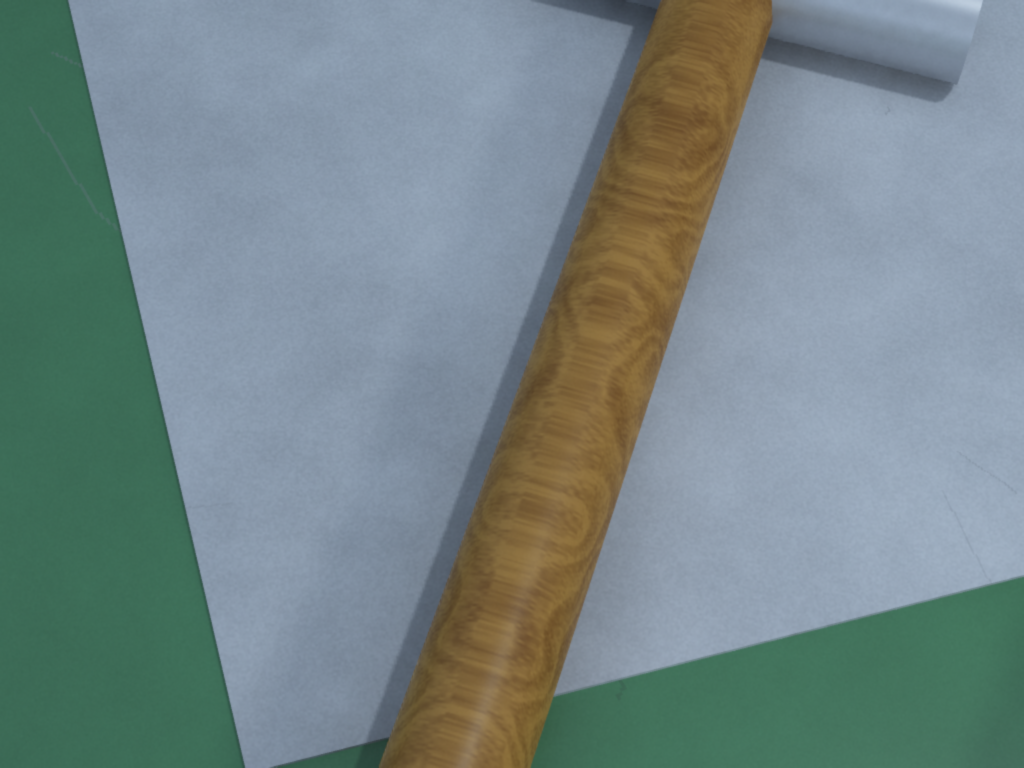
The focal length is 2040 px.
- Is the camera more than 300 mm away from the point at (436, 89)? True or false?
= true
- what is distance of the point at (537, 519) to the camera
Measure in millimetres. Roughly is fine.
= 366
- distance from camera to the point at (529, 617) (millimetres)? Roughly is fine.
= 356
